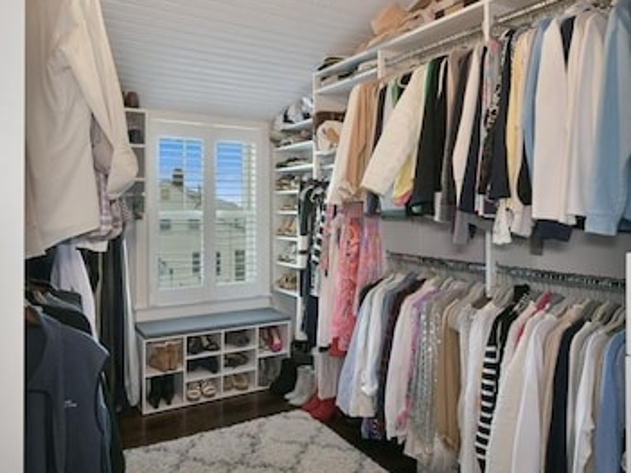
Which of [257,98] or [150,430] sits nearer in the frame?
[150,430]

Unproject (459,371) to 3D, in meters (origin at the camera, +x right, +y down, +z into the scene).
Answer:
(0.58, 0.55, 2.07)

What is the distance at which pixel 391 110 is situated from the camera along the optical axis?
2319 millimetres

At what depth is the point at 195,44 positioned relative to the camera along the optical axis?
9.11 ft

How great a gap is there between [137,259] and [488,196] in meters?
2.52

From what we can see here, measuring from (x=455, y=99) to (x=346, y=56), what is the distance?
135cm

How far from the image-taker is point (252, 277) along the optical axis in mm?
3921

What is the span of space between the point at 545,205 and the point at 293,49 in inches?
79.0

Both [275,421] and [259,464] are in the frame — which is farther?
[275,421]

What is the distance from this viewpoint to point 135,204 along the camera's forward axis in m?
3.26

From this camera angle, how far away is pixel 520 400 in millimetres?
1727

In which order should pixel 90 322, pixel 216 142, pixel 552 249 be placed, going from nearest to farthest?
pixel 90 322 < pixel 552 249 < pixel 216 142

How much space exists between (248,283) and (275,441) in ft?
4.64

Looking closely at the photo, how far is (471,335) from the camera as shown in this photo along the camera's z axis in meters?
1.95

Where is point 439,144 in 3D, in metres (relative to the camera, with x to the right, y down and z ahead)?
(0.50, -0.39, 2.05)

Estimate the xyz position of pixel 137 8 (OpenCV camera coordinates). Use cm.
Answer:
(-98, -124, 244)

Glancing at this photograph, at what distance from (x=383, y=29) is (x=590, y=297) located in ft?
5.51

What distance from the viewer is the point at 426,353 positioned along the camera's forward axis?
7.13ft

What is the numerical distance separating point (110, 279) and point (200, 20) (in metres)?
1.72

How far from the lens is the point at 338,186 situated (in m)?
2.55

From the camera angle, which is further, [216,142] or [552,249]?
[216,142]

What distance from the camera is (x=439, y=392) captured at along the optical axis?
6.86 feet

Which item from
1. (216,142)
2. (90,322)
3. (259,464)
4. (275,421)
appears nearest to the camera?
(90,322)
